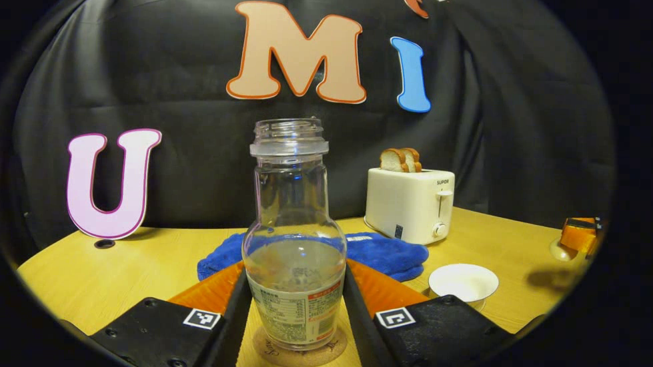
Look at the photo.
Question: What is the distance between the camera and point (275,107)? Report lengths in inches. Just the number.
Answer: 17.1

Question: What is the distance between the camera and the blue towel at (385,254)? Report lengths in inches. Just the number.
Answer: 12.3

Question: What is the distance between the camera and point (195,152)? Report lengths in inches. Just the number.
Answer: 15.8

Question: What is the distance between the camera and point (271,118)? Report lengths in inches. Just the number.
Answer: 17.2

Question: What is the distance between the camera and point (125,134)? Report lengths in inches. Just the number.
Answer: 12.7

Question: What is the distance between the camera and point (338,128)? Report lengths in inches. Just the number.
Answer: 19.9

